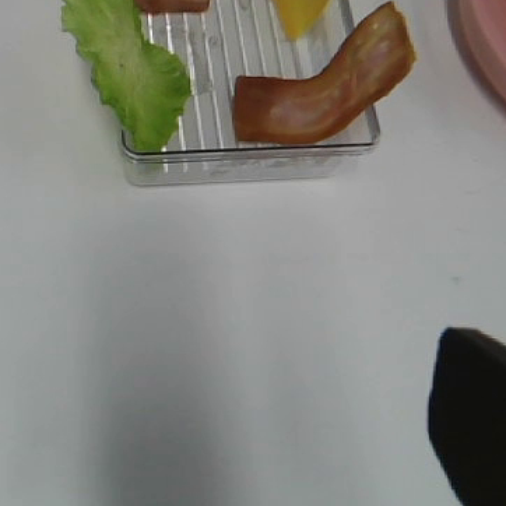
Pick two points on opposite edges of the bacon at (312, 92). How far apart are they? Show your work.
Physical size: about 10.3 cm
Endpoints: (236, 131), (410, 43)
Size in pixels = sqrt((410 - 236)^2 + (131 - 43)^2) = 195 px
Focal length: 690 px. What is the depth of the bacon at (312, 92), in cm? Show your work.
Depth = focal length * physical size / size in pixels = 690 * 10.3 / 195 = 36.4 cm
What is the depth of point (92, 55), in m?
0.319
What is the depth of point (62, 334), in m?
0.345
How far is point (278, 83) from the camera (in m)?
0.407
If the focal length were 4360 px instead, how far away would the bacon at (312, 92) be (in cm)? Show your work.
Depth = focal length * physical size / size in pixels = 4360 * 10.3 / 195 = 230.3 cm
